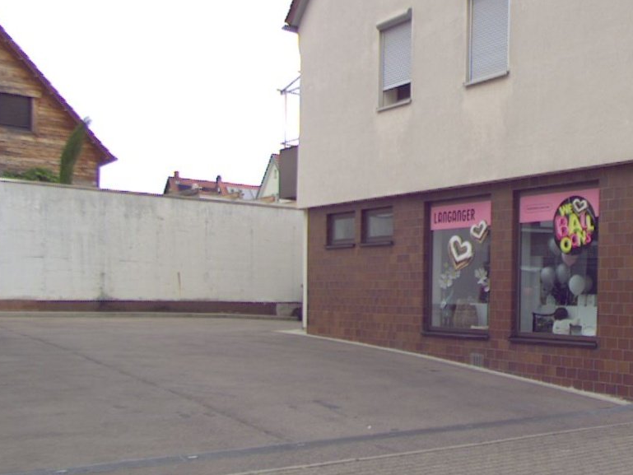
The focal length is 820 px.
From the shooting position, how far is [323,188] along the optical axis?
16.5 meters

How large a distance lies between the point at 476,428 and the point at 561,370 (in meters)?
3.45

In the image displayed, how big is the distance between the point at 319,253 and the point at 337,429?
9160 millimetres

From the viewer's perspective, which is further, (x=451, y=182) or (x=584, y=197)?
(x=451, y=182)

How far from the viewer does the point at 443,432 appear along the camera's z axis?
7776 millimetres

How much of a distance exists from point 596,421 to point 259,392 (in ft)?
12.7

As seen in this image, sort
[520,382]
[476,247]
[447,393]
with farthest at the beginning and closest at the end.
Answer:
[476,247] → [520,382] → [447,393]

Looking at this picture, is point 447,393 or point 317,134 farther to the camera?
point 317,134

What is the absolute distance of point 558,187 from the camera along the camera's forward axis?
11413mm

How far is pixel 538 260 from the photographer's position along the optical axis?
12466mm

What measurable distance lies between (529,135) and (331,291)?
238 inches

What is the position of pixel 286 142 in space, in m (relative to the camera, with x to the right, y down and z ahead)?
(-0.62, -2.05, 19.10)

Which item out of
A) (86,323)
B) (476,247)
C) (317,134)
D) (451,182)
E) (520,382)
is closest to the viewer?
(520,382)

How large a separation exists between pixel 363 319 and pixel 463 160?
154 inches

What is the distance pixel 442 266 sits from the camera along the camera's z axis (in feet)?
54.7

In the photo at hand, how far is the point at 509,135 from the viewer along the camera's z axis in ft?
39.3

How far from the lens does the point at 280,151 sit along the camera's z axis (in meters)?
19.1

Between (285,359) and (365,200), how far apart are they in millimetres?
4128

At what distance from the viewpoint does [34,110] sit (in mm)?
30222

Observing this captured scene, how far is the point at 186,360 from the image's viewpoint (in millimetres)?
12228

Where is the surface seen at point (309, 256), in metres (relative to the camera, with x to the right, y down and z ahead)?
(-0.11, 0.38, 17.26)

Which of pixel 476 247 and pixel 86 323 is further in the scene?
pixel 86 323

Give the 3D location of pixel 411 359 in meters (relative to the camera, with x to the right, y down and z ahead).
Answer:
(1.51, 1.84, 12.71)
